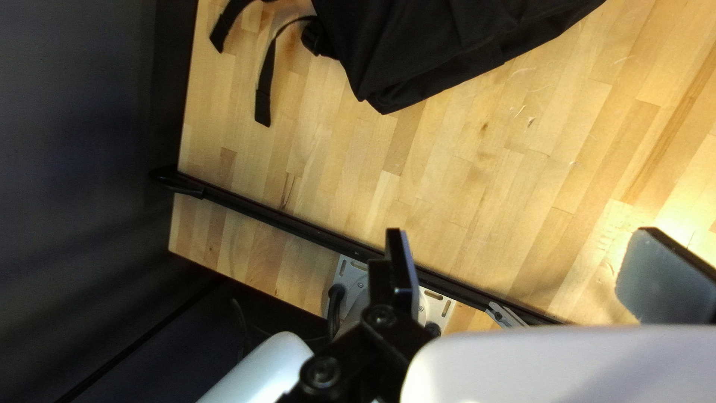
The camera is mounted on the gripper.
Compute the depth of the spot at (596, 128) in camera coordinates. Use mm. Along the camera's viewing axis, the spot at (596, 128) is 468 millimetres out.
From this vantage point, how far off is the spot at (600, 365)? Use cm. The camera is separated from the spot at (600, 365) by 7.0 centimetres.
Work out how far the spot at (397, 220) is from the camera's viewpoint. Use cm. The spot at (397, 220) appears at a camera distance of 57.5 centimetres.
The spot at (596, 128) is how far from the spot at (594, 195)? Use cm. The vector from the spot at (594, 195) to the spot at (596, 128) has a length of 8.3 centimetres.
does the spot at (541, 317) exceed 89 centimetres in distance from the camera no
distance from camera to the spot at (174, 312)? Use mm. In this image, the depth of the spot at (174, 312) is roughly 1031 millimetres.
